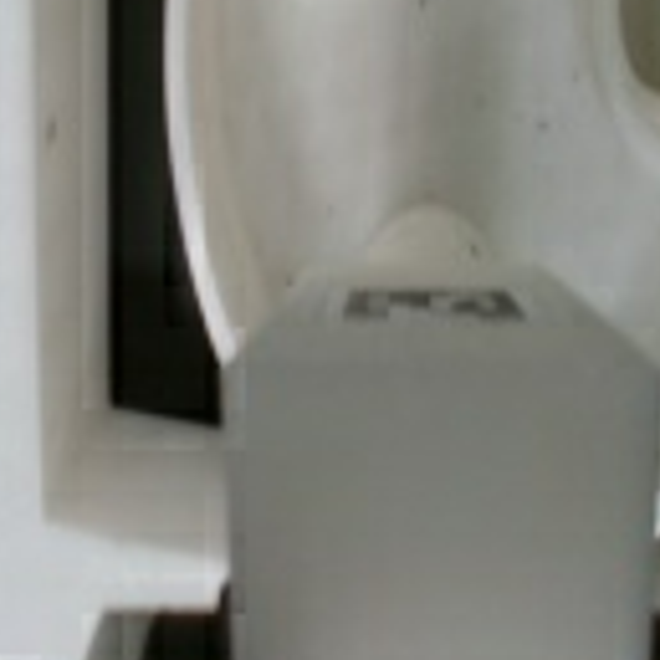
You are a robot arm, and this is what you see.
Judging by depth only, is the seat at pixel (488,33) nearer to the viewer than the leg block at pixel (447,544)? Answer in JSON.
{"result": false}

How far is pixel (150,84) from where the picture was taken? I need it in inches. Round it. Answer in JSON.
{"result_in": 6}

Let me know the depth of pixel (529,145). I need it in inches. Round it. Answer in JSON.
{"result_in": 6}

